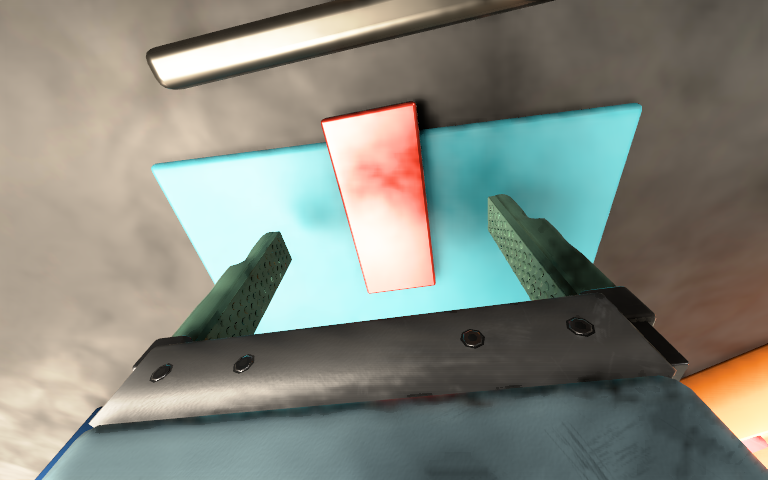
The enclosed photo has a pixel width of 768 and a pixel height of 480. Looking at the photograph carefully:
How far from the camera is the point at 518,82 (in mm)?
148

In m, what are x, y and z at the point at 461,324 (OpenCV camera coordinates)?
(0.017, 0.018, 0.061)

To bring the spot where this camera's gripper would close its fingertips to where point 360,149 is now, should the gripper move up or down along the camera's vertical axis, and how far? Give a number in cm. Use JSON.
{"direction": "up", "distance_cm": 4.3}

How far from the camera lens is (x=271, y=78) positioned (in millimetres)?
148

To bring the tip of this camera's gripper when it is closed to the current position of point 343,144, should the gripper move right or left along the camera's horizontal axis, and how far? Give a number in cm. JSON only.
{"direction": "left", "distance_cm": 2.1}

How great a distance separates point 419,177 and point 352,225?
0.165 ft

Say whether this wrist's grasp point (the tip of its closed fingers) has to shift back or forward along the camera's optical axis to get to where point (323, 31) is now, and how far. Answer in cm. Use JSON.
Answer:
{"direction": "back", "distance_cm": 2.9}

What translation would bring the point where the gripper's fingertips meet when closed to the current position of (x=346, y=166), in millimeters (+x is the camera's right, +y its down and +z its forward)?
(-20, -35, 3)

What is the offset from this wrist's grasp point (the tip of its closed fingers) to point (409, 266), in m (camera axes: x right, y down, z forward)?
(0.018, 0.023, 0.037)

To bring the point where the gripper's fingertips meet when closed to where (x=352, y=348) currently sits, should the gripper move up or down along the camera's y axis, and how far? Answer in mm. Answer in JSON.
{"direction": "down", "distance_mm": 29}

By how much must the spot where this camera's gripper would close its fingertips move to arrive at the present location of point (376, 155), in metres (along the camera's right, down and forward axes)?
(-0.003, -0.041, -0.001)

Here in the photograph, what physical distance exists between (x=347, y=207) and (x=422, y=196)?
4.5cm

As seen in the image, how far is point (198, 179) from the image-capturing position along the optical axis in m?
0.169

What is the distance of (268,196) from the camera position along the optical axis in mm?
174

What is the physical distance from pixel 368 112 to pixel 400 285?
11.4cm

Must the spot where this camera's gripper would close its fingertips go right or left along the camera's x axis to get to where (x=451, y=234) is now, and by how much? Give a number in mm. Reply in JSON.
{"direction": "right", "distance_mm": 46}

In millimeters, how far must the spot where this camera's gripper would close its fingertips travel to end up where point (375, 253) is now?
36

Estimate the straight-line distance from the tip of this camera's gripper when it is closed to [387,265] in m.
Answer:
0.044

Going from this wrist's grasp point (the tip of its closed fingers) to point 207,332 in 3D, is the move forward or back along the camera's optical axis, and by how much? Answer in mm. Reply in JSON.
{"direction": "back", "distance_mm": 59}

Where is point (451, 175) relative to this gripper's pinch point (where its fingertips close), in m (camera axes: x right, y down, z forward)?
(0.041, -0.033, 0.013)
